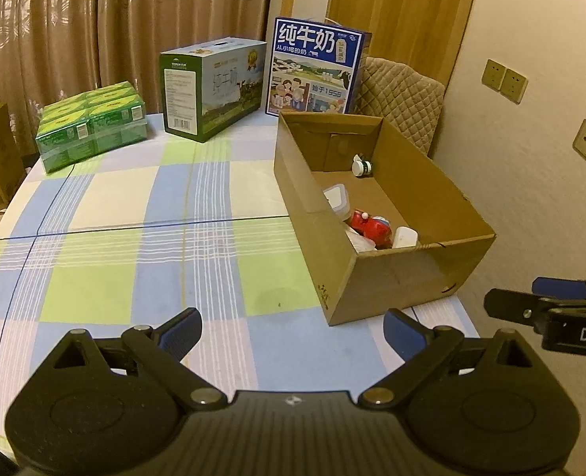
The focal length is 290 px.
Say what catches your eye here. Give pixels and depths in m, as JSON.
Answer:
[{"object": "green-and-white milk carton case", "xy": [214, 89], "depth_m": 0.564}, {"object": "green shrink-wrapped pack", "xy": [91, 125], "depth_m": 0.490}, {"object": "blue milk case", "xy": [316, 68], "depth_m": 0.626}]

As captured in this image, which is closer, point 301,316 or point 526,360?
point 526,360

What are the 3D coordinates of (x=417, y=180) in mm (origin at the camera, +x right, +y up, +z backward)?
(210, 97, -462)

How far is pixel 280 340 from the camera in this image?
0.327 metres

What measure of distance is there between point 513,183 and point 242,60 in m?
0.818

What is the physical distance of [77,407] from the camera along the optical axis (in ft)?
0.148

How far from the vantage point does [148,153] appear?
1.865ft

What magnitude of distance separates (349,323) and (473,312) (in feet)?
2.574

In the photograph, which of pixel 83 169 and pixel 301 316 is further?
pixel 83 169

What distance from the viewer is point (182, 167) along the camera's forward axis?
54.4cm

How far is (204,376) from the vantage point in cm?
28.2

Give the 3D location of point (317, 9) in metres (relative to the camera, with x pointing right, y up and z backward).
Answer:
(0.071, 0.662, -0.665)

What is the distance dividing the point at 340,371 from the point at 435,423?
0.284 meters

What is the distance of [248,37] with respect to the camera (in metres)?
1.277

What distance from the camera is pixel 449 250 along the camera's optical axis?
293 mm

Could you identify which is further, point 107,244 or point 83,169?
point 83,169

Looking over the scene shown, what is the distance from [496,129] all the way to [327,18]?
1.950 ft

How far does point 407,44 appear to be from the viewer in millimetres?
715
